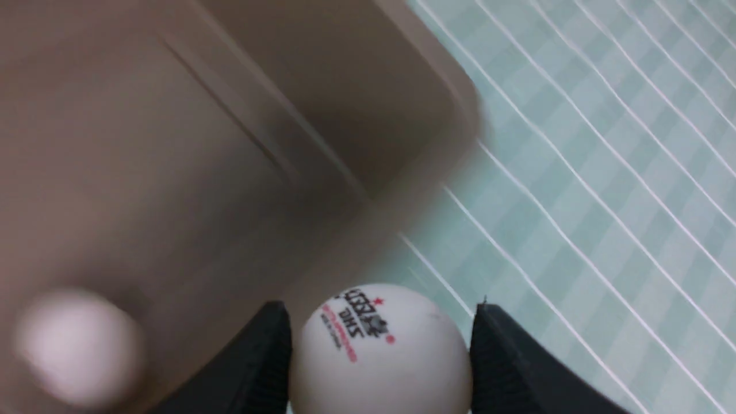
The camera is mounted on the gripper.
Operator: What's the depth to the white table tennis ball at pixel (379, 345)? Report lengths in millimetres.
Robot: 102 mm
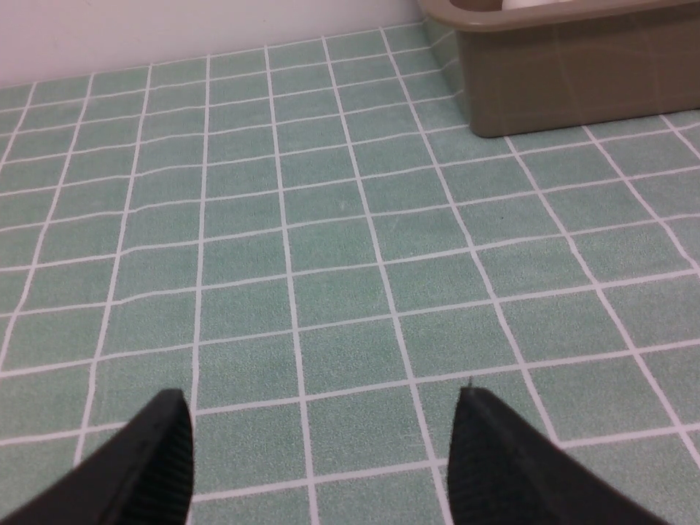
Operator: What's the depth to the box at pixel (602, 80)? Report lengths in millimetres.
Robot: 395 mm
